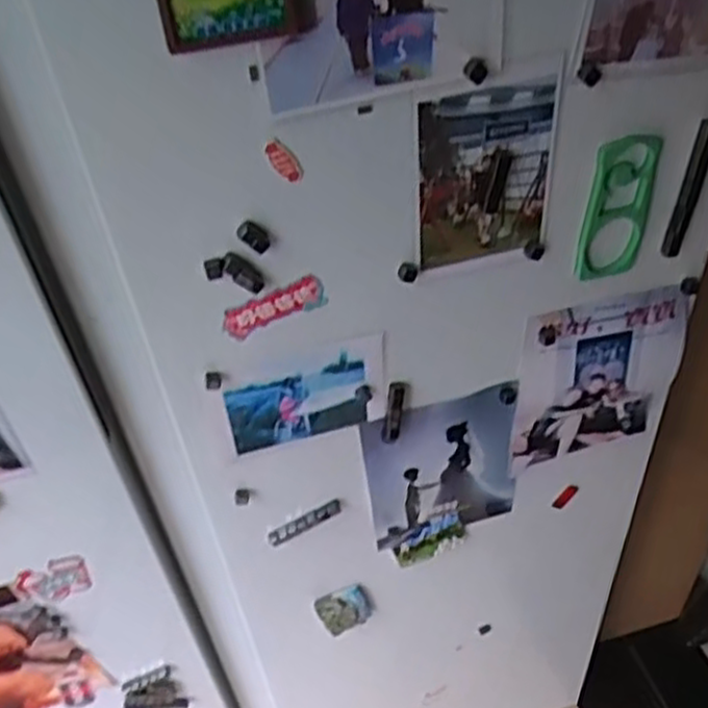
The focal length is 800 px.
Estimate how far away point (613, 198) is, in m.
0.582
